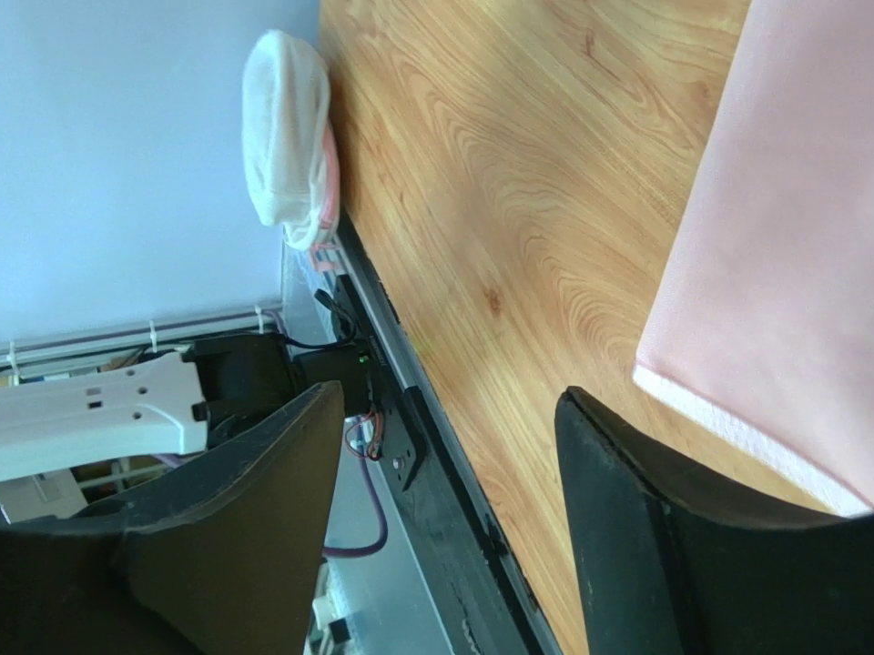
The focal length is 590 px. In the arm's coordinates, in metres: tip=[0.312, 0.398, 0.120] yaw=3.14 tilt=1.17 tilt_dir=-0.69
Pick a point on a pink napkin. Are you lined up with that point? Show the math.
Pink napkin: at (838, 344)
Going straight down, the gripper lands at: (722, 336)
Offset right in the picture ≈ 0.037 m
Offset up in the picture ≈ 0.007 m
Picture right, in the arm's axes = (cos(yaw), sin(yaw)) = (cos(3.14), sin(3.14)) = (-1.000, 0.002)
Picture up, in the arm's axes = (-sin(yaw), cos(yaw)) = (-0.002, -1.000)
Move = offset right * picture right + offset up * picture up = 0.037 * (-1.000, 0.002) + 0.007 * (-0.002, -1.000) = (-0.037, -0.007) m
New position = tip + move = (0.312, 0.398) + (-0.037, -0.007) = (0.275, 0.391) m
Length of the move = sqrt((-0.037)^2 + (-0.007)^2) = 0.038 m
Lined up (within 0.02 m)? 0.038 >= 0.02, so no
